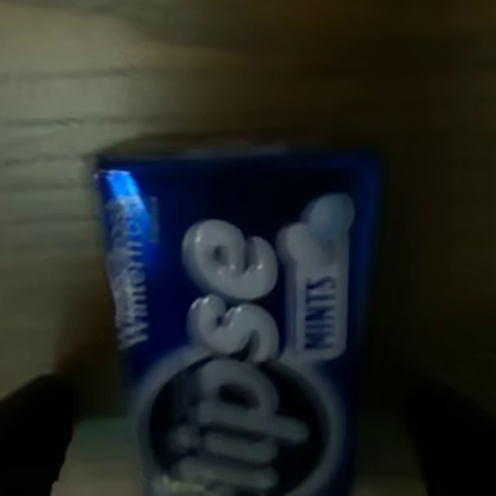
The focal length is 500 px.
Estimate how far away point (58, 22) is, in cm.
7.8
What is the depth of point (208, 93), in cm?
8.1
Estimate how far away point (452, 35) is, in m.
0.079
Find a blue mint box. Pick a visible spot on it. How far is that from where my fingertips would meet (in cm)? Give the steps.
Where the fingertips would meet: at (247, 379), depth ≈ 9.9 cm
Blue mint box: at (241, 327), depth ≈ 6.7 cm
Forward = object depth - fingertip depth = 6.7 - 9.9 = -3.2 cm
Right of the fingertips ≈ -0.1 cm
Down from the fingertips ≈ -1.7 cm
Distance = sqrt(forward^2 + right^2 + down^2) = sqrt((-3.2)^2 + (-0.1)^2 + (-1.7)^2) = 3.6 cm
